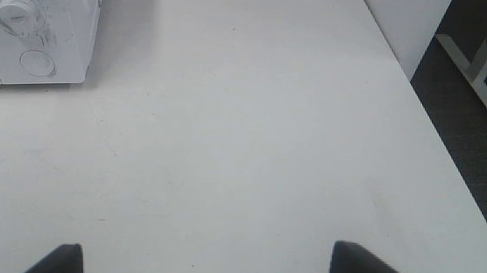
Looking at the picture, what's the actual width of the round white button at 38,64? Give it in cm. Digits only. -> 3.5
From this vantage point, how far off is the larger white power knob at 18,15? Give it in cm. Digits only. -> 41.9
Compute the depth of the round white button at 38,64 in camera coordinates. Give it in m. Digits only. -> 0.485
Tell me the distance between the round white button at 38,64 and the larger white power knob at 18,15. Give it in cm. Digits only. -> 7.3
